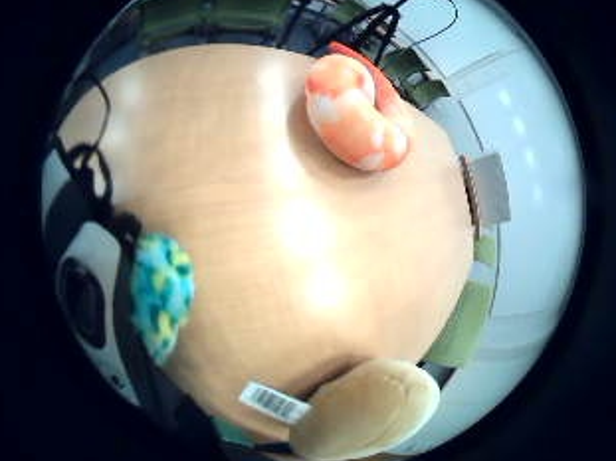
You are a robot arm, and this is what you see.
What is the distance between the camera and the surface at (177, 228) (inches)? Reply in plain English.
The surface at (177, 228) lies at roughly 2.5 inches from the camera.
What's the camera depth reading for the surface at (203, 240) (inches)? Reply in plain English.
The estimated depth of the surface at (203, 240) from the camera is 2.8 inches.
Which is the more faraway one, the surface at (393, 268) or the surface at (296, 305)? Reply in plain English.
Between the surface at (393, 268) and the surface at (296, 305), the one lying at greater depth is the surface at (393, 268).
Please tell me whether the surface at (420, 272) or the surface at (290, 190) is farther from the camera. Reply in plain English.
Of the surface at (420, 272) and the surface at (290, 190), the camera is farther from the surface at (420, 272).
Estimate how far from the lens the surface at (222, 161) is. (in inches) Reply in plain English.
From the lens, the surface at (222, 161) is about 3.1 inches away.
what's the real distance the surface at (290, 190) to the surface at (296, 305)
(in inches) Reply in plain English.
The surface at (290, 190) and the surface at (296, 305) sit about 2.9 inches from each other.
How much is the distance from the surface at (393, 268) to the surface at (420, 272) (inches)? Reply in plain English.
The straight-line distance between the surface at (393, 268) and the surface at (420, 272) is 2.4 inches.
